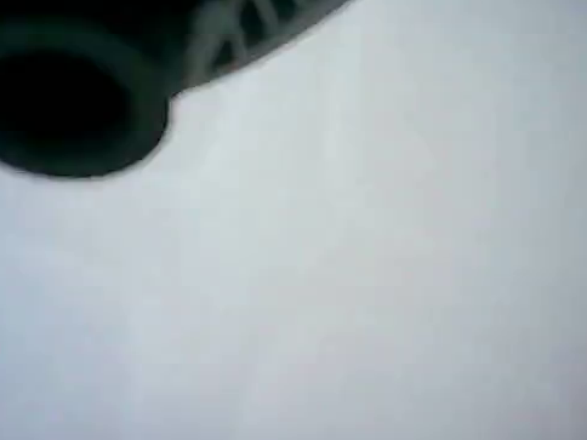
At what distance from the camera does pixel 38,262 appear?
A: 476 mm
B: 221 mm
B
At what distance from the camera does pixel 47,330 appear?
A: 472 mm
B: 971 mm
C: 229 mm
C
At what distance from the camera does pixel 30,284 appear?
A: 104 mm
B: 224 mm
B
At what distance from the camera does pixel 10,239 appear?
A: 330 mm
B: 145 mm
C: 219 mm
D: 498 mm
C
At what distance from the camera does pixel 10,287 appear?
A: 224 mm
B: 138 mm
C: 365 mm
A
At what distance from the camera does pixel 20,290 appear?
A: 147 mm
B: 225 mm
B
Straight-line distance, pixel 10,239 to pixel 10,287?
20 mm
